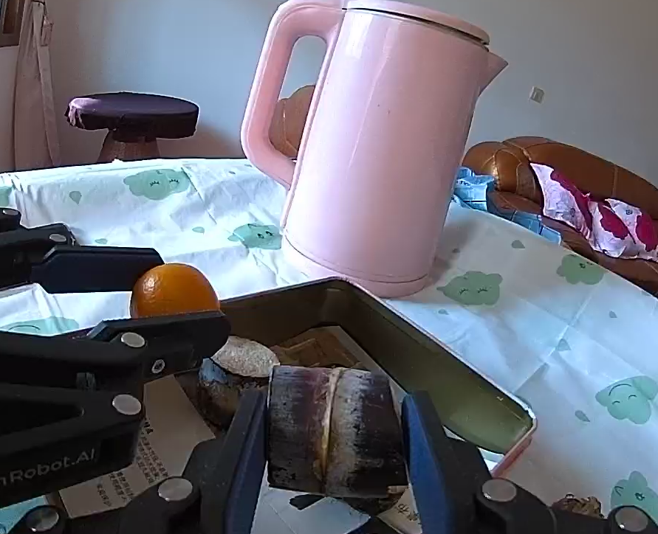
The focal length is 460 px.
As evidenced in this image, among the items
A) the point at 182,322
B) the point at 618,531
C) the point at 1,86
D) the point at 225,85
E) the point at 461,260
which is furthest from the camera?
the point at 225,85

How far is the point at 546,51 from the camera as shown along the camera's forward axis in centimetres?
243.1

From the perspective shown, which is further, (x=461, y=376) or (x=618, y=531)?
(x=461, y=376)

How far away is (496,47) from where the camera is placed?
2.377 meters

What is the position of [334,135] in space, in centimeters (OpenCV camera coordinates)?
(0.4, -10.2, 34.2)

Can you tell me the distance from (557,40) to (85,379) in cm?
315.2

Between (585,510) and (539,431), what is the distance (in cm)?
8.2

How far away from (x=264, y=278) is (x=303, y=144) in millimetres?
118

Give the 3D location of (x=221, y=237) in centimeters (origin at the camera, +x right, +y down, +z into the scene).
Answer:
(-9.3, -2.6, 38.6)

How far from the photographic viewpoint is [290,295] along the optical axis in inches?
9.99

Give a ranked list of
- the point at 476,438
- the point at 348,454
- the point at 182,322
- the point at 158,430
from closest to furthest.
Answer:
the point at 348,454
the point at 182,322
the point at 158,430
the point at 476,438

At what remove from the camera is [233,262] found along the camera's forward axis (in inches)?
14.08

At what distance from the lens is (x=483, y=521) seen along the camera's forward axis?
0.227 feet

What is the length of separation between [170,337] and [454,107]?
0.272 metres

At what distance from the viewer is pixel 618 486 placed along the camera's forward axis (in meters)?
0.214

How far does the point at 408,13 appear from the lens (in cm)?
28.1

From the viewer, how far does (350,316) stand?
28.2 centimetres

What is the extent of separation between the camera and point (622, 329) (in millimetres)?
338

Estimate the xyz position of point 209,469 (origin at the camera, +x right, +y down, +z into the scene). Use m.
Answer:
(-0.024, 0.041, 0.083)

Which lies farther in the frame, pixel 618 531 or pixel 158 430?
pixel 158 430

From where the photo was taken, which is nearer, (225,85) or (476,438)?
(476,438)

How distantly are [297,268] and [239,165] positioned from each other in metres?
0.186

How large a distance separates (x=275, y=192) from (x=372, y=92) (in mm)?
196
